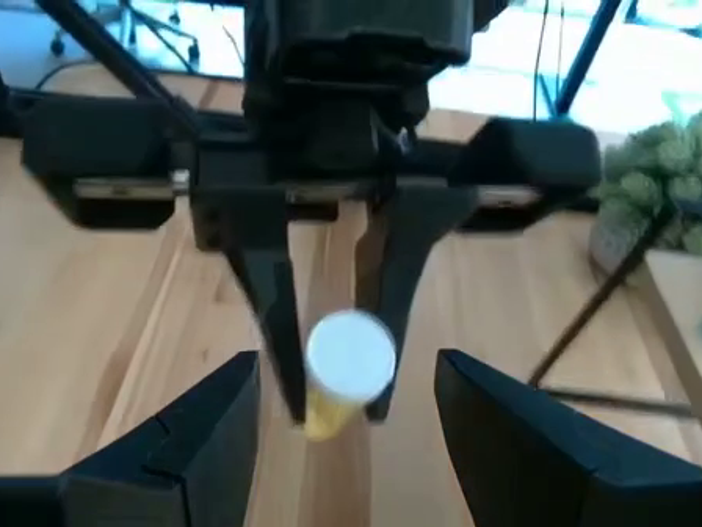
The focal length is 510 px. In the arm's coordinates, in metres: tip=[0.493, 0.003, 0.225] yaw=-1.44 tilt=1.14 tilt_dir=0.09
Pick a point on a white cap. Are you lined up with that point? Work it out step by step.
White cap: pixel (348, 353)
Going straight down, the gripper lands: below the picture
Gap right in the picture ~ 0.004 m
Gap up in the picture ~ 0.027 m
Picture right, in the arm's axes = (cos(yaw), sin(yaw)) = (cos(-1.44), sin(-1.44)) = (0.130, -0.991)
Picture up, in the arm's axes = (-sin(yaw), cos(yaw)) = (0.991, 0.130)
Move = gap right * picture right + gap up * picture up = 0.004 * (0.130, -0.991) + 0.027 * (0.991, 0.130) = (0.027, 0.000) m
Target = tip + move = (0.493, 0.003) + (0.027, 0.000) = (0.520, 0.003) m
Length of the move = sqrt(0.027**2 + 0.000**2) = 0.027 m
Lined up (within 0.02 m)? 0.027 >= 0.02, so no
